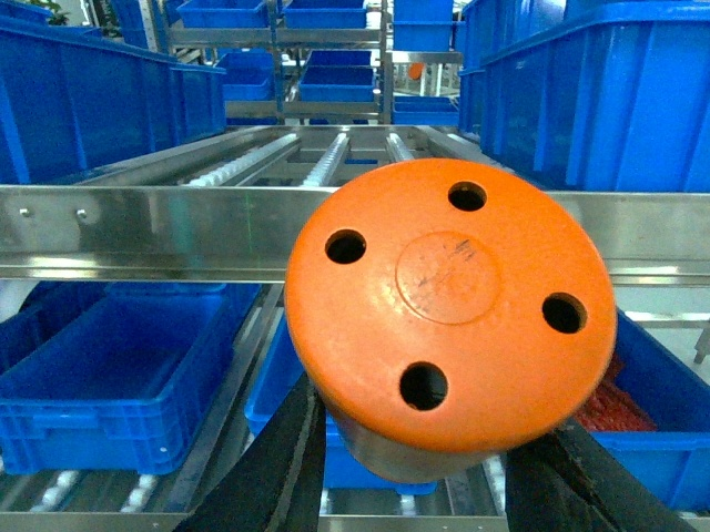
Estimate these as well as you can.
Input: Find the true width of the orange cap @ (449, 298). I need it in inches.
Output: About 1.9 in across.
